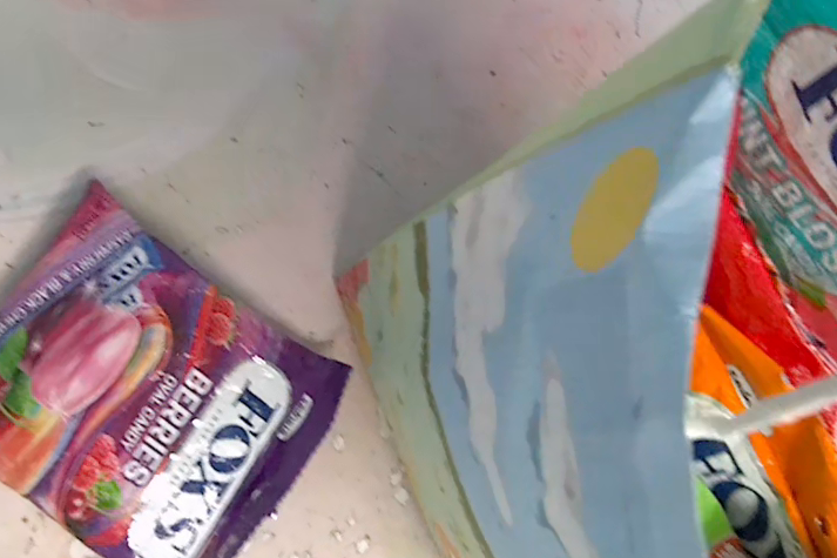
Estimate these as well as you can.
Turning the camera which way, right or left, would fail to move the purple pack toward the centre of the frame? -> Right
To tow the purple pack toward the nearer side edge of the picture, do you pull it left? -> Yes
